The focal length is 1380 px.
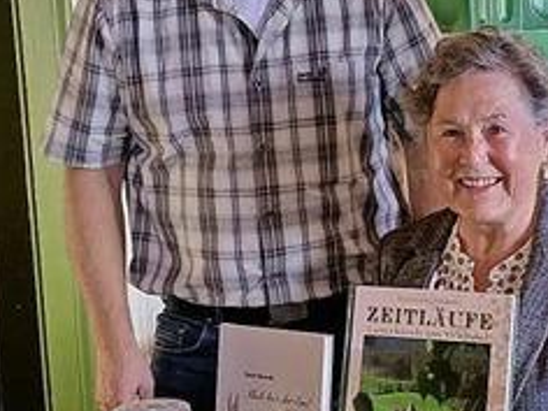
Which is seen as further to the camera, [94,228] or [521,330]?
[94,228]

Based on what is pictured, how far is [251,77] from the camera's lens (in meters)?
2.10

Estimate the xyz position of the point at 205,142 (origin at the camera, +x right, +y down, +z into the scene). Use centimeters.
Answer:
(-10, -10, 212)

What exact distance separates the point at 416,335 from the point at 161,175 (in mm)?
690

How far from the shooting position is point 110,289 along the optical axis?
2209 millimetres

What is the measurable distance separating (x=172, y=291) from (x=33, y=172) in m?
2.24

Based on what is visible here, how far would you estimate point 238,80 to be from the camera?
210 cm

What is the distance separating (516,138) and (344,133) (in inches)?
14.1

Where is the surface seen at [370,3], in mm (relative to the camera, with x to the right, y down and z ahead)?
(150, -314, 2126)

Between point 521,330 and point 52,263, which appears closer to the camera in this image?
point 521,330

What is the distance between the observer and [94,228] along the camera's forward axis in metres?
2.21

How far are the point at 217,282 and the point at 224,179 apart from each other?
157mm

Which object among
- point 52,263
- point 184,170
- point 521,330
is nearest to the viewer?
point 521,330

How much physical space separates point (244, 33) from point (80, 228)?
0.42m

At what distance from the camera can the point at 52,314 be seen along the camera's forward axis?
4442 millimetres

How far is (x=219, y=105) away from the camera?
6.91 feet

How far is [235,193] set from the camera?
2111mm

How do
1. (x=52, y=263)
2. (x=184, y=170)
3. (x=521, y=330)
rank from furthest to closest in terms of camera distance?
(x=52, y=263) → (x=184, y=170) → (x=521, y=330)

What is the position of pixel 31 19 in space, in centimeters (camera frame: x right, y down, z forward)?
(-75, -58, 428)

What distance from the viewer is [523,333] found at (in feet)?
5.89

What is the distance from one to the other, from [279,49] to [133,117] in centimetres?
26
